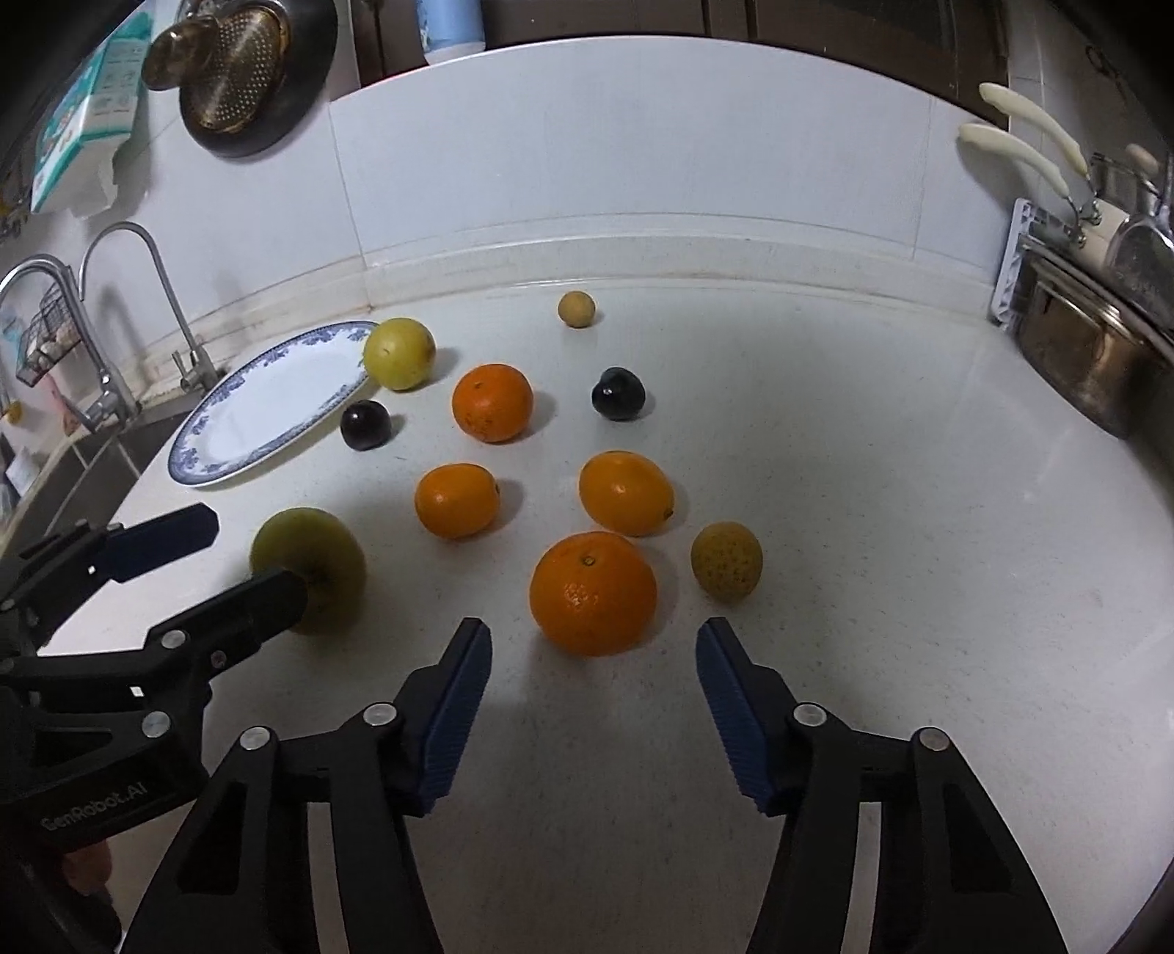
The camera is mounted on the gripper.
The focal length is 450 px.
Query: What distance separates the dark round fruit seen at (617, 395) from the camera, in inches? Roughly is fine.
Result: Approx. 9 in.
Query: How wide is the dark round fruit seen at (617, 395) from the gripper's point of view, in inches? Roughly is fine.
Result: Approx. 1 in.
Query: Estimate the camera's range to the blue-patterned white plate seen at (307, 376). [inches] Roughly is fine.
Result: Approx. 12 in.
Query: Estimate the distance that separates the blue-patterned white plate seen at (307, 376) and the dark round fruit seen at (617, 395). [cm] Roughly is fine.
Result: Approx. 27 cm.
